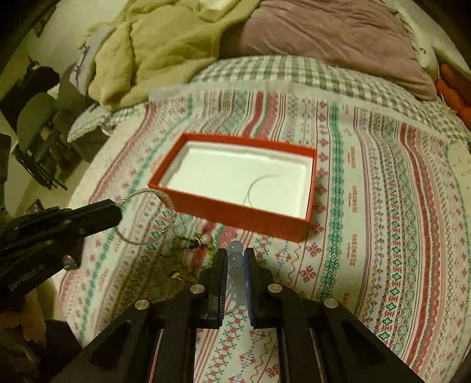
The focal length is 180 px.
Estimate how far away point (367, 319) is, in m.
0.129
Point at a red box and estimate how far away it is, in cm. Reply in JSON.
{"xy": [277, 225], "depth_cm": 16.9}
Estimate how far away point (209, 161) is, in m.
0.223
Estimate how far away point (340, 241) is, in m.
0.180
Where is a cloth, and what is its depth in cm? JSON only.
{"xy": [386, 177], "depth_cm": 19.8}
